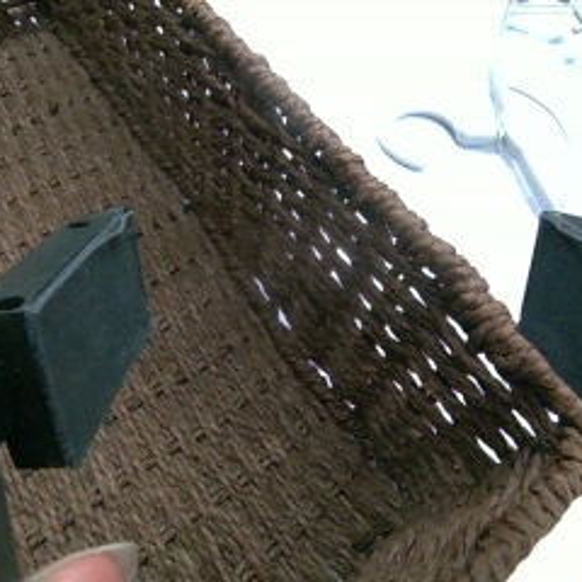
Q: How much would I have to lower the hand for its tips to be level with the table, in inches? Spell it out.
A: Five inches
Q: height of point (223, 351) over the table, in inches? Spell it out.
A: Zero inches
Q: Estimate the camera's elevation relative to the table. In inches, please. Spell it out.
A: Nine inches
